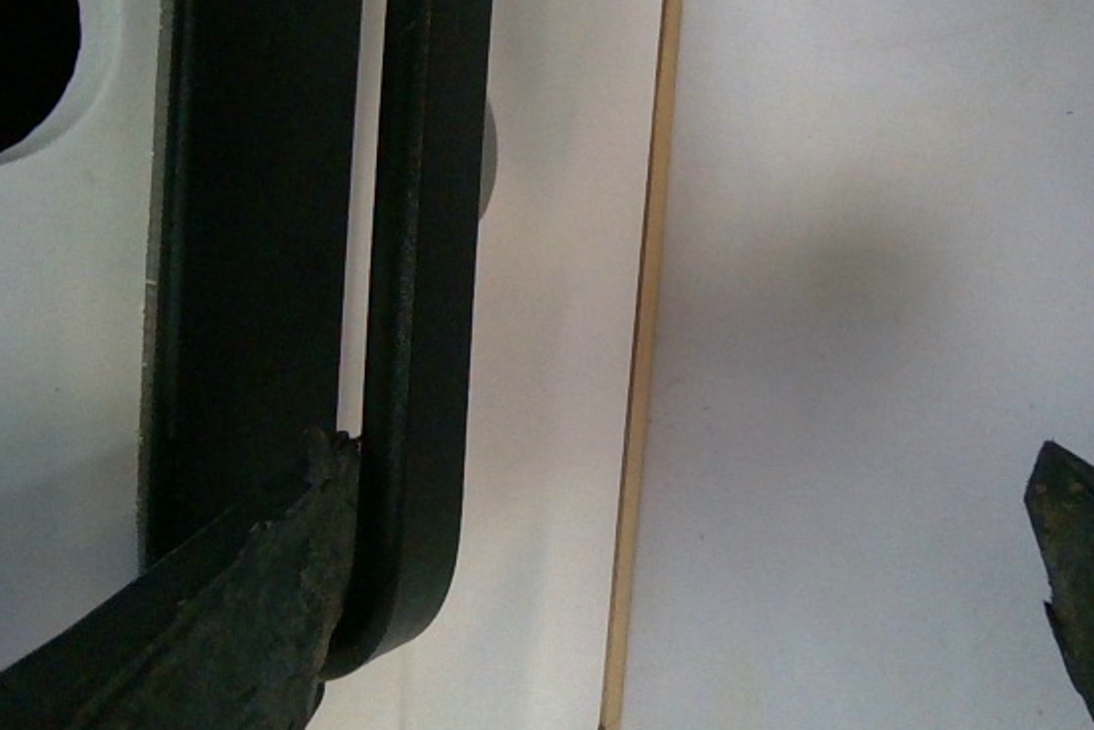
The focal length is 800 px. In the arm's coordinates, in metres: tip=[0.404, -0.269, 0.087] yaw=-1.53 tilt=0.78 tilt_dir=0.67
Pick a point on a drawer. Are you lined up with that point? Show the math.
Drawer: at (80, 348)
Spot straight below the gripper: (890, 424)
Error right in the picture ≈ -0.055 m
Error up in the picture ≈ 0.012 m
Picture right, in the arm's axes = (cos(yaw), sin(yaw)) = (cos(-1.53), sin(-1.53)) = (0.041, -0.999)
Picture up, in the arm's axes = (-sin(yaw), cos(yaw)) = (0.999, 0.041)
Move = error right * picture right + error up * picture up = -0.055 * (0.041, -0.999) + 0.012 * (0.999, 0.041) = (0.010, 0.055) m
Target = tip + move = (0.404, -0.269) + (0.010, 0.055) = (0.414, -0.214) m
Length of the move = sqrt(0.010^2 + 0.055^2) = 0.056 m
Lined up (within 0.02 m)? 0.056 >= 0.02, so no
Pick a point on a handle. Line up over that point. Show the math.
Handle: at (435, 226)
Spot straight below the gripper: (890, 424)
Error right in the picture ≈ -0.021 m
Error up in the picture ≈ 0.028 m
Picture right, in the arm's axes = (cos(yaw), sin(yaw)) = (cos(-1.53), sin(-1.53)) = (0.041, -0.999)
Picture up, in the arm's axes = (-sin(yaw), cos(yaw)) = (0.999, 0.041)
Move = error right * picture right + error up * picture up = -0.021 * (0.041, -0.999) + 0.028 * (0.999, 0.041) = (0.027, 0.022) m
Target = tip + move = (0.404, -0.269) + (0.027, 0.022) = (0.431, -0.247) m
Length of the move = sqrt(0.027^2 + 0.022^2) = 0.035 m
Already lined up (within 0.02 m)? 0.035 >= 0.02, so no
